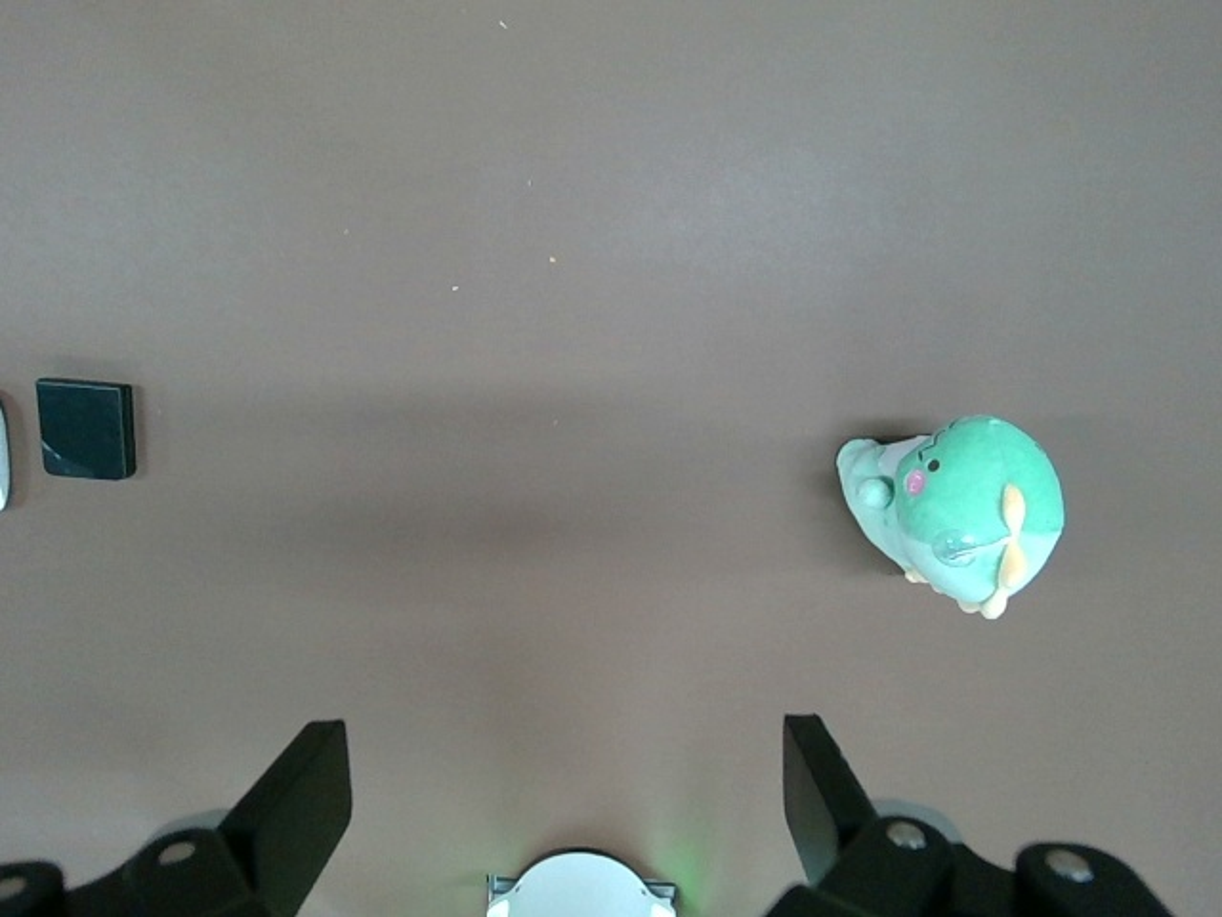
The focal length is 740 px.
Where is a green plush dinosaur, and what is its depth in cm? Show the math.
Location: (953, 509)
Endpoints: (900, 441), (1038, 573)
Size in pixels = √((1038 − 900)² + (573 − 441)²) = 191 px
Physical size ≈ 13.2 cm
Depth = focal length × physical size ÷ size in pixels = 740 × 13.2 ÷ 191 = 51.1 cm
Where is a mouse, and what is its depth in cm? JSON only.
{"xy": [4, 457], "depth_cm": 64.4}
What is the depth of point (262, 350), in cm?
62.5
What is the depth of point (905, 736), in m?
0.691
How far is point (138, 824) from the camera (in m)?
0.735
